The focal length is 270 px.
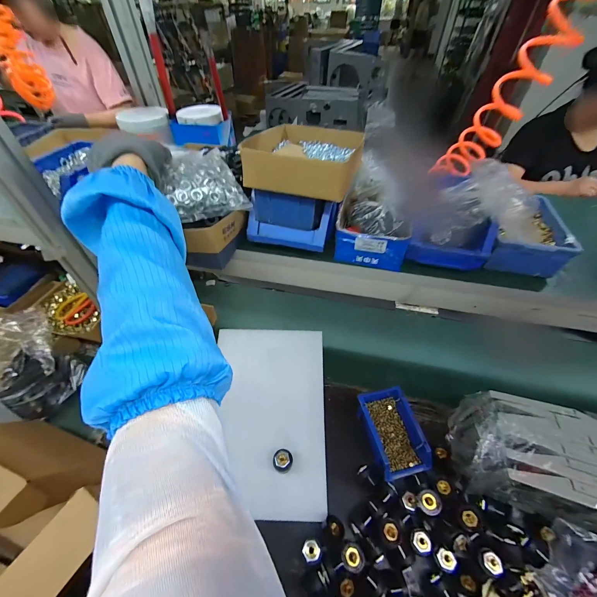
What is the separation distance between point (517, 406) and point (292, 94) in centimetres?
219.2

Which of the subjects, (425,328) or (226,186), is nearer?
(226,186)

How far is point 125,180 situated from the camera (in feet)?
0.841

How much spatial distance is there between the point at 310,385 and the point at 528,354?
3.192 ft

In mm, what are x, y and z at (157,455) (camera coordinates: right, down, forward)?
(-89, 99, 172)

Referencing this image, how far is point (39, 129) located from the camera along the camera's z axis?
0.647 metres

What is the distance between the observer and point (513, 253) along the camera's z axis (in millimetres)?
363

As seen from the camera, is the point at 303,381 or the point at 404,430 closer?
the point at 404,430

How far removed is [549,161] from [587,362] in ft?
2.522

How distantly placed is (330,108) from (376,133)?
2.976ft

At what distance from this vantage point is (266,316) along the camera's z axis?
1030 millimetres

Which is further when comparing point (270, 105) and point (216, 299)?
point (270, 105)

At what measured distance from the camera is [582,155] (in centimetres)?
104.5

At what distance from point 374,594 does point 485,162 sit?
0.649m

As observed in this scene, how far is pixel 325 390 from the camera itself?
667 millimetres

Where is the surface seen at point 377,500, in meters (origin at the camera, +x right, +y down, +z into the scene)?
(0.145, 0.372, 0.501)

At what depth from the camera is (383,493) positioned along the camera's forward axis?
50.7cm

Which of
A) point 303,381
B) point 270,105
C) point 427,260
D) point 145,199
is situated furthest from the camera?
point 270,105

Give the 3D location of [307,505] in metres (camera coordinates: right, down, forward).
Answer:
(0.017, 0.398, 0.522)

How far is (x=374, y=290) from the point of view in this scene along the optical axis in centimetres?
44.4

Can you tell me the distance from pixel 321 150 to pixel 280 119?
196.8cm

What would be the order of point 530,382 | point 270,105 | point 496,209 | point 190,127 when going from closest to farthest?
point 496,209 < point 190,127 < point 530,382 < point 270,105

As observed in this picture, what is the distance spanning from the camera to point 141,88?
1.818 feet
